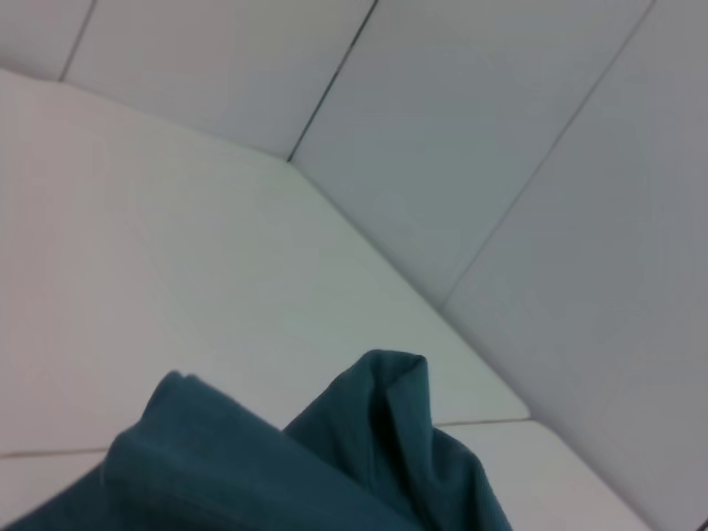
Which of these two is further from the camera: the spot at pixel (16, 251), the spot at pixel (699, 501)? spot at pixel (699, 501)
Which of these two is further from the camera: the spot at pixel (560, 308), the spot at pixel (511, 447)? spot at pixel (560, 308)
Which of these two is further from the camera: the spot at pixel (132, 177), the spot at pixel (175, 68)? spot at pixel (175, 68)
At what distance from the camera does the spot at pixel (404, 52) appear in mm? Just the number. 1008
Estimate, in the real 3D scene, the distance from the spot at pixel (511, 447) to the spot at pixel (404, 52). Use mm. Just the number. 607
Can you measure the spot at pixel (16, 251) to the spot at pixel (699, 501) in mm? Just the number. 669
